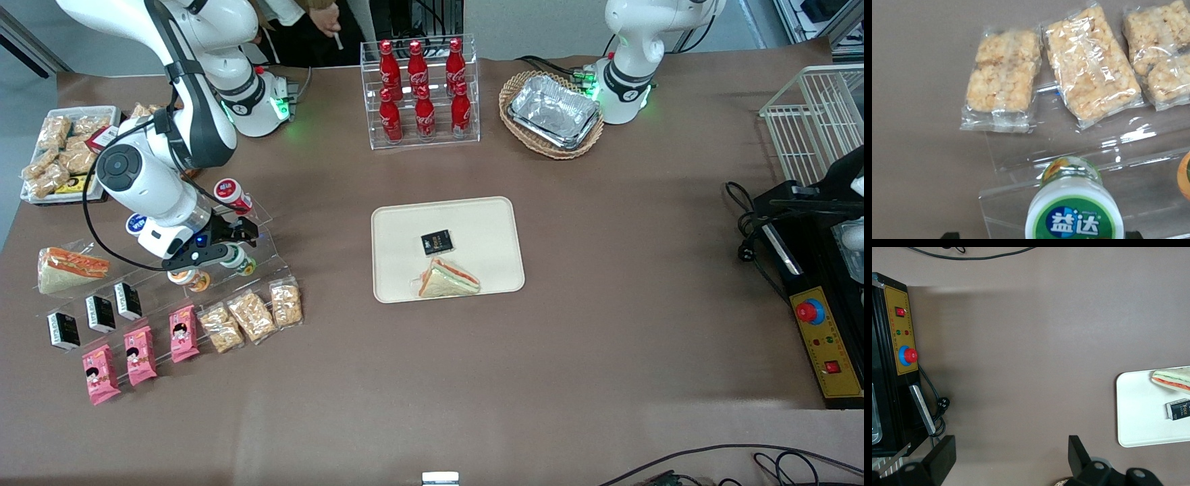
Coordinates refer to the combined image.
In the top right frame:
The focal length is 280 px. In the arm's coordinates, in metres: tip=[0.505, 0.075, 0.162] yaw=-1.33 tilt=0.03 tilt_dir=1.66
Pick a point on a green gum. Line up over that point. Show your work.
Green gum: at (1073, 224)
Going straight down, the gripper lands at: (1045, 234)
Error right in the picture: about 0.016 m
Error up in the picture: about 0.006 m
Picture right, in the arm's axes = (cos(yaw), sin(yaw)) = (cos(-1.33), sin(-1.33)) = (0.238, -0.971)
Picture up, in the arm's axes = (-sin(yaw), cos(yaw)) = (0.971, 0.238)
Move = error right * picture right + error up * picture up = 0.016 * (0.238, -0.971) + 0.006 * (0.971, 0.238) = (0.010, -0.014) m
Target = tip + move = (0.505, 0.075) + (0.010, -0.014) = (0.515, 0.061) m
Distance to move = sqrt(0.010^2 + (-0.014)^2) = 0.017 m
Lined up before moving (within 0.02 m)? 0.017 < 0.02, so yes
